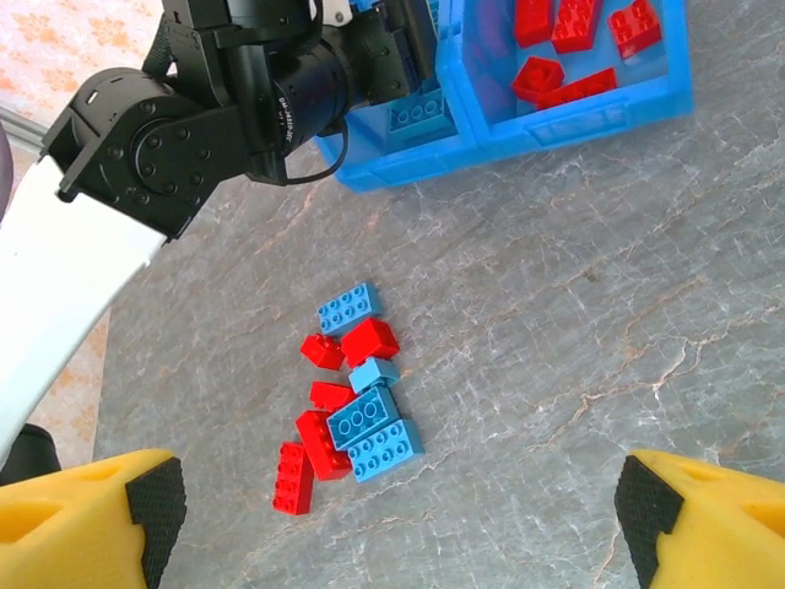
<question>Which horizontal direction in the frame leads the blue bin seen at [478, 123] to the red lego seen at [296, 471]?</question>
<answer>left</answer>
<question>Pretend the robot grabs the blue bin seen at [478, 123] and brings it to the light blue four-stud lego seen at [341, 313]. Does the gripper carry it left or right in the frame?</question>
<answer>left</answer>
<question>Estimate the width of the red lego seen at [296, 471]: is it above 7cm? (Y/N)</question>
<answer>N</answer>
